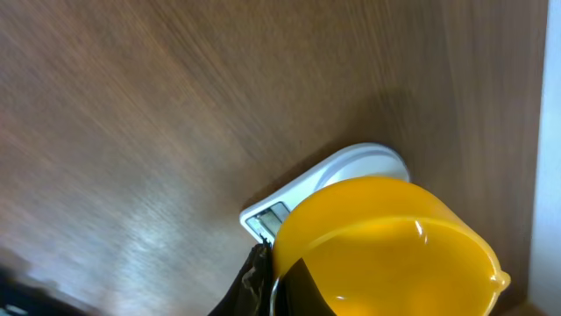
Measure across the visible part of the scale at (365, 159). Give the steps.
Real size ≈ 22.0 cm
Edges: (242, 225), (398, 154)
Size in the image = √((398 - 242)² + (225 - 154)²) = 171 px
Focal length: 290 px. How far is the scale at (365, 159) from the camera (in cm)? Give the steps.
Distance from the camera = focal length · real size / size in the image = 290 · 22.0 / 171 = 37.3 cm
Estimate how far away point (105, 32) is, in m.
0.243
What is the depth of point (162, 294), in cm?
40.9
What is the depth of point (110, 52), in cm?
25.1
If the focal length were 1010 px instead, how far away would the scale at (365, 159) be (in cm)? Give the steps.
Distance from the camera = focal length · real size / size in the image = 1010 · 22.0 / 171 = 129.9 cm
